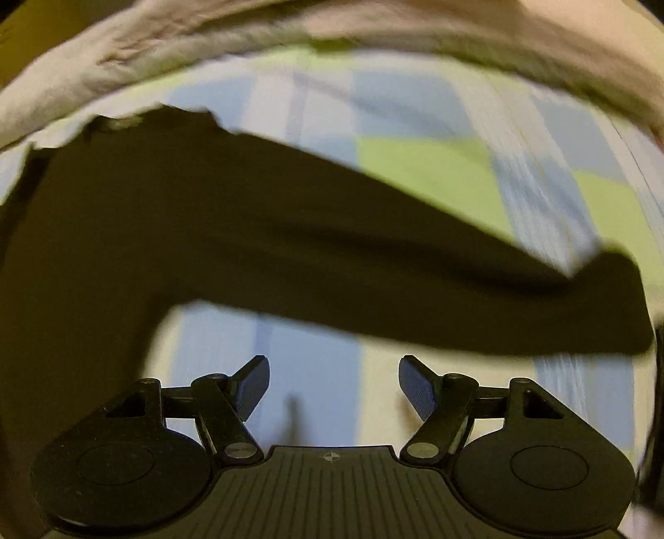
the surface at [322, 104]/the surface at [257, 309] farther from lens = the surface at [322, 104]
the surface at [274, 35] observed depth = 0.379 m
depth order the surface at [413, 206] vs the pale rumpled quilt near [290, 37] - farther = the pale rumpled quilt near [290, 37]
sensor-to-surface at [333, 402] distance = 0.204 m
Euclidean distance the surface at [256, 219] to the surface at [413, 206] = 0.138 m
the surface at [256, 219] z distance from camera = 0.263 m
depth reading for the surface at [162, 331] = 0.227 m
